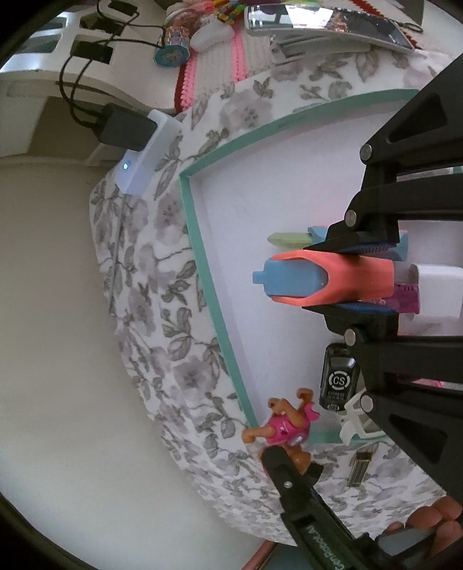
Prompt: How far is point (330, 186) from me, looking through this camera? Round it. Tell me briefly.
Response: That's 16 centimetres.

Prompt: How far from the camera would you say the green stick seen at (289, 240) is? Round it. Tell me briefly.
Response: About 15 centimetres.

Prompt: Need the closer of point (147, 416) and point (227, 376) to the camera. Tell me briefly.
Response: That's point (227, 376).

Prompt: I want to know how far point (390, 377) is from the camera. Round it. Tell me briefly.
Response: Close to 6 centimetres.

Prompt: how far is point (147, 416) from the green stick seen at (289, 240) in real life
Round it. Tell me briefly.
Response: ~50 centimetres

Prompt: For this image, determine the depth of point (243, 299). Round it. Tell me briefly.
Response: Estimated at 21 centimetres.

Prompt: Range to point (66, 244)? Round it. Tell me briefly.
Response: The camera is 32 centimetres from point (66, 244).

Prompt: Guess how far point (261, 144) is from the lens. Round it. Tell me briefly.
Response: It's roughly 17 centimetres from the lens.

